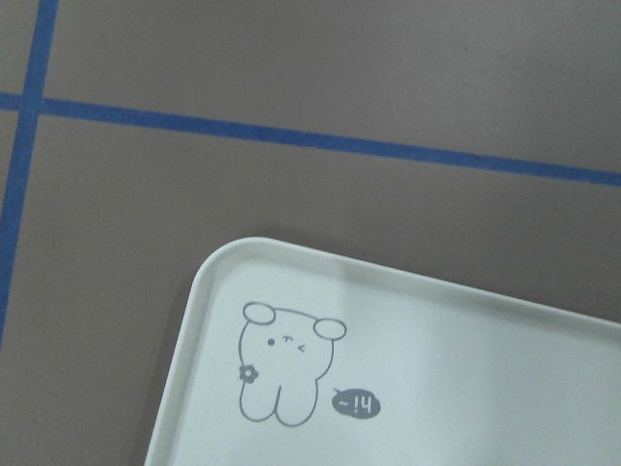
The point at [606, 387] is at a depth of 29 centimetres.
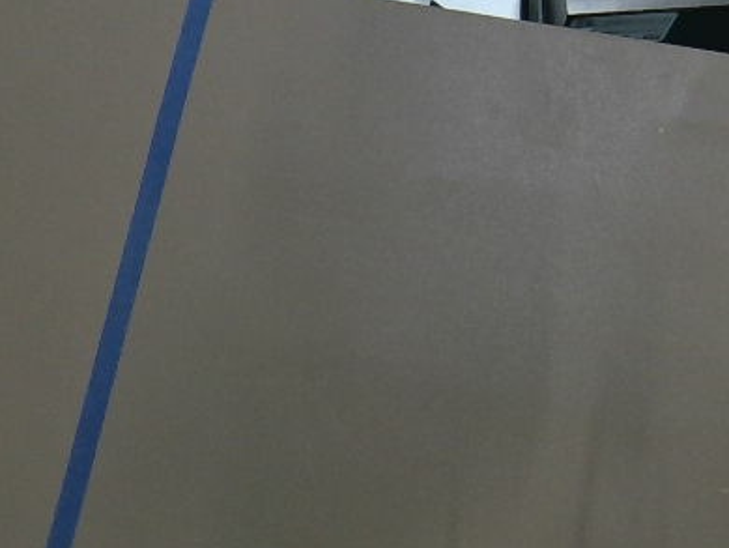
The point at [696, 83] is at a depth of 36 centimetres.
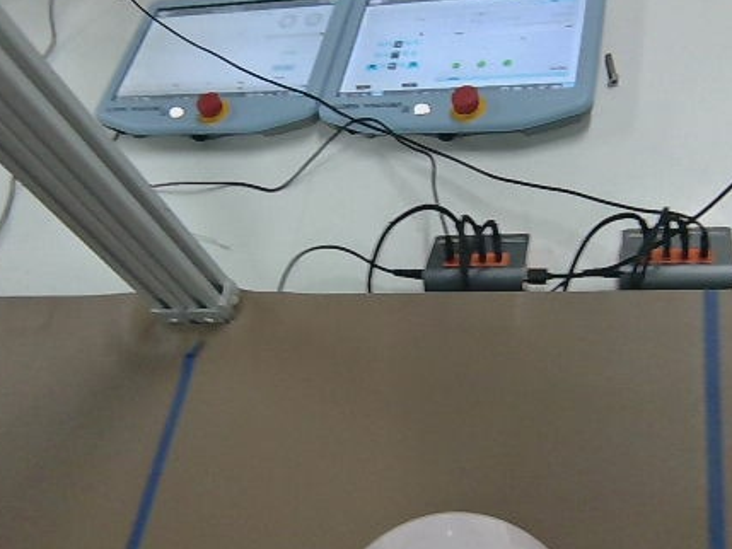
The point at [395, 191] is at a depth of 82 centimetres.
